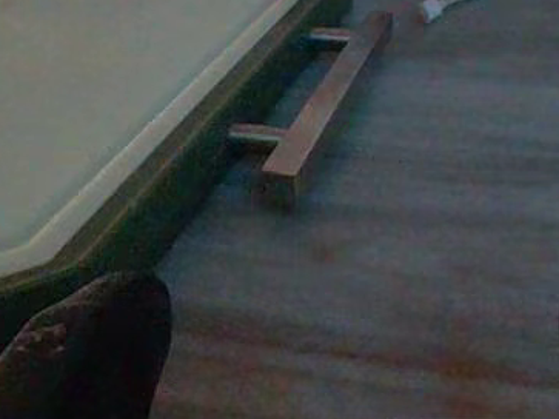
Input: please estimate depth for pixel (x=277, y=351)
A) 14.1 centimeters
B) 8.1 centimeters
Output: A
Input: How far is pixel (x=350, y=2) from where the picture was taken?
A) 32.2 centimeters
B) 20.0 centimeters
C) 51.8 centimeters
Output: A
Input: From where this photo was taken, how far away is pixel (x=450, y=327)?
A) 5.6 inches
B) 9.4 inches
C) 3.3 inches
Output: A
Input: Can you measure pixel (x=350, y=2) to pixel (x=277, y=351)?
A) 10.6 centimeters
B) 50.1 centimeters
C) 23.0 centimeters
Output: C
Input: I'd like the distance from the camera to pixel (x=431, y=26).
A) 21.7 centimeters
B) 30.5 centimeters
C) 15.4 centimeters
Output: B
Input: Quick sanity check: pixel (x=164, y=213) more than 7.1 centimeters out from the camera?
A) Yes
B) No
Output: A
